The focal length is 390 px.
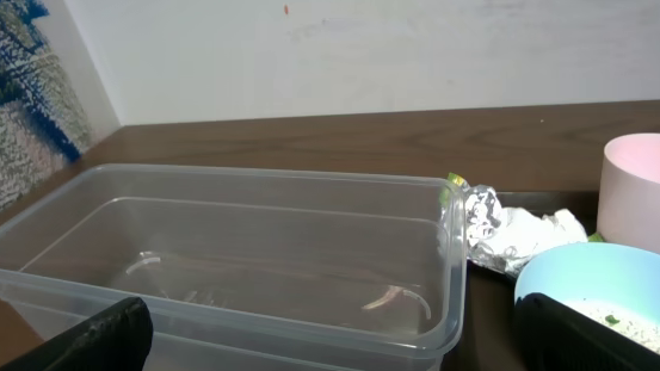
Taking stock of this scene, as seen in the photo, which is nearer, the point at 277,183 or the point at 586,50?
the point at 277,183

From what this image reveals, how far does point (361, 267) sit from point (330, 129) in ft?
1.011

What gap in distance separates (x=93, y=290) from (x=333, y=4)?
0.476 metres

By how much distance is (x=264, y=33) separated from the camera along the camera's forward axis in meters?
0.586

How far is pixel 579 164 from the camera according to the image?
0.423 metres

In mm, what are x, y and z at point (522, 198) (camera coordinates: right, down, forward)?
(189, 13, 378)

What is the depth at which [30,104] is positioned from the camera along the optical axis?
0.557 m

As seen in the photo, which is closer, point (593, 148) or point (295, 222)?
point (295, 222)

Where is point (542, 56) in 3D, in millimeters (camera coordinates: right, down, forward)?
(294, -179, 528)

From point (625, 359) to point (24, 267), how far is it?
354mm

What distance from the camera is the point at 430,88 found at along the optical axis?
1.910 ft

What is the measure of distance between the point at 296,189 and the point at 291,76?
14.46 inches

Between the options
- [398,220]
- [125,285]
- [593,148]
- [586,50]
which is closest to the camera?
[398,220]

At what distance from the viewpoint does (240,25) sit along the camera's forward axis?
0.586 m

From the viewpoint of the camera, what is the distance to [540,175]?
0.413 metres

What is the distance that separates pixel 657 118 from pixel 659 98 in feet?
0.229

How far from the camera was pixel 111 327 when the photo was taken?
8.1 centimetres

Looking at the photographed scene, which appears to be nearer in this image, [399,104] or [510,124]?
[510,124]

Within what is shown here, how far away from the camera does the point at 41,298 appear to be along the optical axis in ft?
0.770

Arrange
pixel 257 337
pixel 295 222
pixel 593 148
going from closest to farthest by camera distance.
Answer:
pixel 257 337, pixel 295 222, pixel 593 148

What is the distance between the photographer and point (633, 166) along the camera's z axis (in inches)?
11.55

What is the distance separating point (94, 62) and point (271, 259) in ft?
1.807

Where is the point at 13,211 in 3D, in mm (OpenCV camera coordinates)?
(-421, 35, 514)
